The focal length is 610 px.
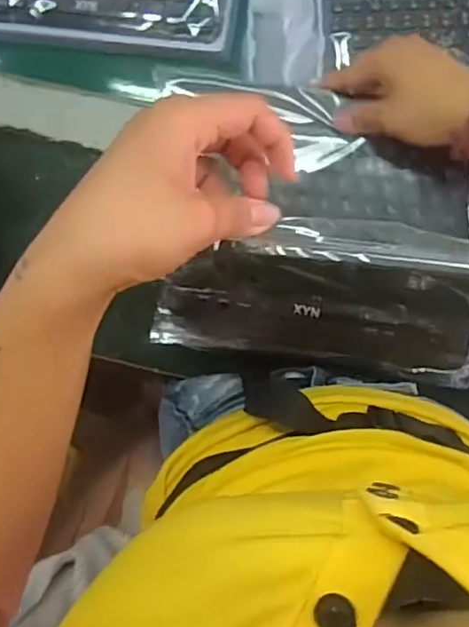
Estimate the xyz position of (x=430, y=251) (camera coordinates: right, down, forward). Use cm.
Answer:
(15.2, -4.8, 46.0)

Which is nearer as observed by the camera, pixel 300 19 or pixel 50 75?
pixel 300 19

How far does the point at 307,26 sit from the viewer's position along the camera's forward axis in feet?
1.786

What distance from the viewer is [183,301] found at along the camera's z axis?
49.7cm

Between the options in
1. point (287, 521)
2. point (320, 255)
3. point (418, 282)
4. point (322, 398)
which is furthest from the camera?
point (418, 282)

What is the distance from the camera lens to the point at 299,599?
174mm

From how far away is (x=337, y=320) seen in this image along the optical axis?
48.1 centimetres

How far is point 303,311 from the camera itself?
1.586 ft

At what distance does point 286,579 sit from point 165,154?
16.7 cm

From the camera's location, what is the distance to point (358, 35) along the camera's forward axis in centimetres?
54.3

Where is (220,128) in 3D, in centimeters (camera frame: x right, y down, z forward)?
(-0.6, -8.3, 26.8)

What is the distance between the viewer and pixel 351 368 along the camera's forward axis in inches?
19.39

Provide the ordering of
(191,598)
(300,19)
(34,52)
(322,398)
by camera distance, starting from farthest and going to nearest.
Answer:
(34,52) → (300,19) → (322,398) → (191,598)

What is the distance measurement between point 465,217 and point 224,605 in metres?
0.365

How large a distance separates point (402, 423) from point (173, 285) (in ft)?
0.718

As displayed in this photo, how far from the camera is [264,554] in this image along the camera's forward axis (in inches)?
7.31

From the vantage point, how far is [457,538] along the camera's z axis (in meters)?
0.181

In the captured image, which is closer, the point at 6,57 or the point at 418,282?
the point at 418,282

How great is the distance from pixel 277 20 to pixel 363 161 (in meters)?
0.187

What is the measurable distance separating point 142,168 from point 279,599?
0.545 ft

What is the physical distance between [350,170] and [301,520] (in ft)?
1.040

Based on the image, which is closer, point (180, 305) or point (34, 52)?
point (180, 305)

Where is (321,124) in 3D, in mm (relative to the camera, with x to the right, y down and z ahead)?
(67, -144, 455)
